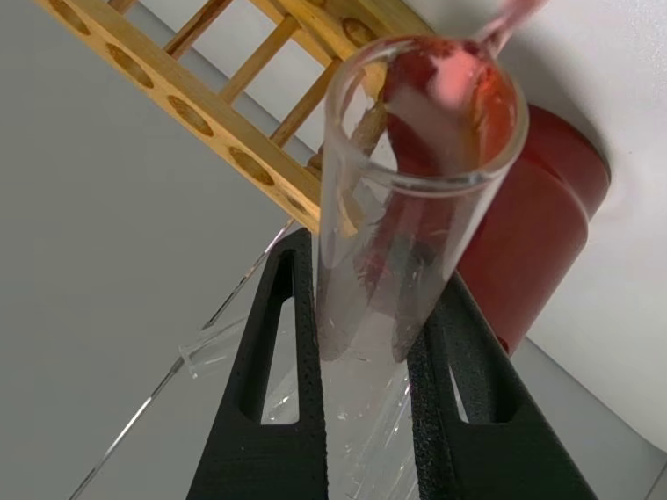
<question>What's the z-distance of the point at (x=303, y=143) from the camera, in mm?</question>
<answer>Estimated at 434 millimeters.</answer>
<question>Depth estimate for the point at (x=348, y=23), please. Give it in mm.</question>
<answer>It's about 238 millimeters away.</answer>
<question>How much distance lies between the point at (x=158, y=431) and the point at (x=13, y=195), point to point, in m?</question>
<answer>Around 0.197 meters.</answer>
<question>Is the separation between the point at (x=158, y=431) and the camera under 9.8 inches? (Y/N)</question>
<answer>N.</answer>
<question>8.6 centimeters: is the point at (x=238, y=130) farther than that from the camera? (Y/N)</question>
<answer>Y.</answer>
